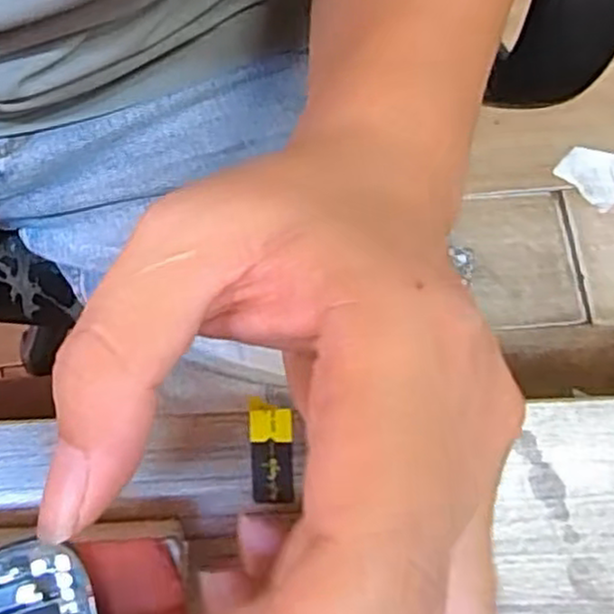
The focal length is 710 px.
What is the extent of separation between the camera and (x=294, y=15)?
1.260 feet

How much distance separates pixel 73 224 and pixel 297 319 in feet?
0.943

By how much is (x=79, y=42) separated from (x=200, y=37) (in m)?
0.078

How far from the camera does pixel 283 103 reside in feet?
1.240

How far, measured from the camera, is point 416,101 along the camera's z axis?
220mm

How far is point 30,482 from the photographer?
0.636 feet

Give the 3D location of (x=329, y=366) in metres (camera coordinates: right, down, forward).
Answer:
(0.003, 0.010, 0.131)

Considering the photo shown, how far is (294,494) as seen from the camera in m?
0.206

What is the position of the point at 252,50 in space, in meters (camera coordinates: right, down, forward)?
(-0.030, -0.138, 0.370)

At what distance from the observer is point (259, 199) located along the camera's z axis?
0.158 m

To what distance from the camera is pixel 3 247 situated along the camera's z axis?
0.469m

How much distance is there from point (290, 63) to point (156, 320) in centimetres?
27.9

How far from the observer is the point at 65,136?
35.2cm

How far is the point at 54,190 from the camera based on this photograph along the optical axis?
0.372 metres

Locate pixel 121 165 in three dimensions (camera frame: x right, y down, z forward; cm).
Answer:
(-10.1, -7.8, 37.0)
